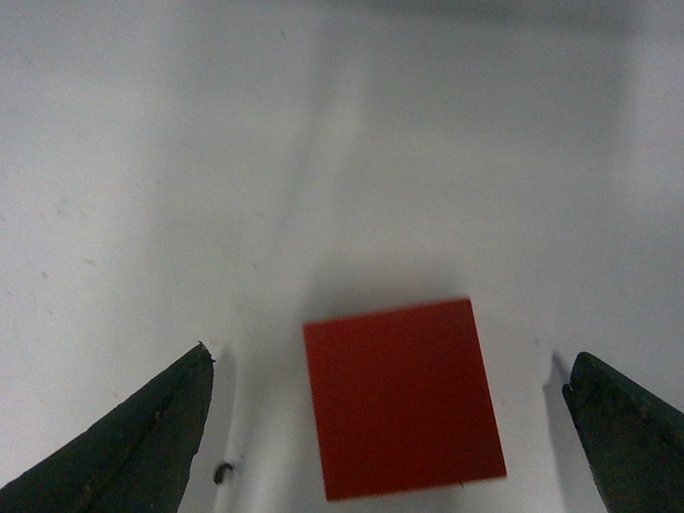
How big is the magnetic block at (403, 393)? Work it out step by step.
True span ≈ 3.5 cm
Opposite edges: (391, 310), (417, 489)
Span in the image = √((417 − 391)² + (489 − 310)²) = 181 px
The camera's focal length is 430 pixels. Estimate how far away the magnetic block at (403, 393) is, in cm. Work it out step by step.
Distance from the camera = focal length × true span / span in the image = 430 × 3.5 / 181 = 8.3 cm
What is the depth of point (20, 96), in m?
0.14
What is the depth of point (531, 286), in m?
0.12
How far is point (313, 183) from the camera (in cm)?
13.1
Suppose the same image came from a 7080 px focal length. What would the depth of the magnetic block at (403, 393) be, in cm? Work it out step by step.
Distance from the camera = focal length × true span / span in the image = 7080 × 3.5 / 181 = 136.9 cm
